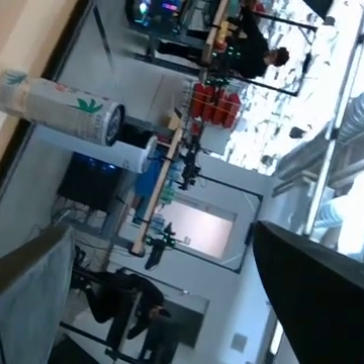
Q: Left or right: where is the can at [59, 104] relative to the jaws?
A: Left.
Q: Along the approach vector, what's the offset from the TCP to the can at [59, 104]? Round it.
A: 0.30m.
